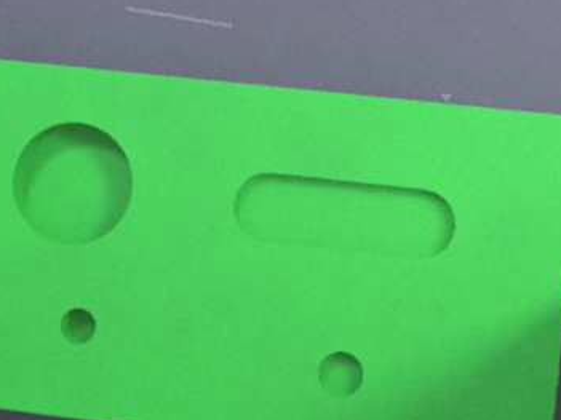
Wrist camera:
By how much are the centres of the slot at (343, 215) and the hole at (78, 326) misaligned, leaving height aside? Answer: 10cm
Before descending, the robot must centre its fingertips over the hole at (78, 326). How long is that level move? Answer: 8cm
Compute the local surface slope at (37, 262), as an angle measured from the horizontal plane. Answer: 0 deg
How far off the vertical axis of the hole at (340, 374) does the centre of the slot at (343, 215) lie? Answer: 5cm
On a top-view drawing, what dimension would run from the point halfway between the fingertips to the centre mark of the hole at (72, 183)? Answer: 11cm
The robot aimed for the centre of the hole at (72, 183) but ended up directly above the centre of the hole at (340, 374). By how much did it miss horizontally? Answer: 11cm
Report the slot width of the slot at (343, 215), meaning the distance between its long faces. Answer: 2cm
